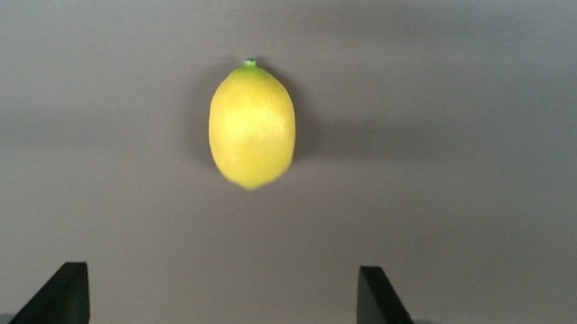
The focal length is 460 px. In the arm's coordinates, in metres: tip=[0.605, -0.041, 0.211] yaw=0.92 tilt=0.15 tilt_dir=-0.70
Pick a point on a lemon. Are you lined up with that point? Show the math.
Lemon: at (253, 121)
Going straight down, the gripper lands at: (239, 153)
Error right in the picture ~ 0.010 m
Error up in the picture ~ 0.021 m
Picture right, in the arm's axes = (cos(yaw), sin(yaw)) = (cos(0.92), sin(0.92)) = (0.606, 0.796)
Picture up, in the arm's axes = (-sin(yaw), cos(yaw)) = (-0.796, 0.606)
Move = error right * picture right + error up * picture up = 0.010 * (0.606, 0.796) + 0.021 * (-0.796, 0.606) = (-0.011, 0.021) m
Goal = tip + move = (0.605, -0.041) + (-0.011, 0.021) = (0.594, -0.020) m
Distance to move = sqrt((-0.011)**2 + 0.021**2) = 0.024 m
Lined up (within 0.02 m)? 0.024 >= 0.02, so no
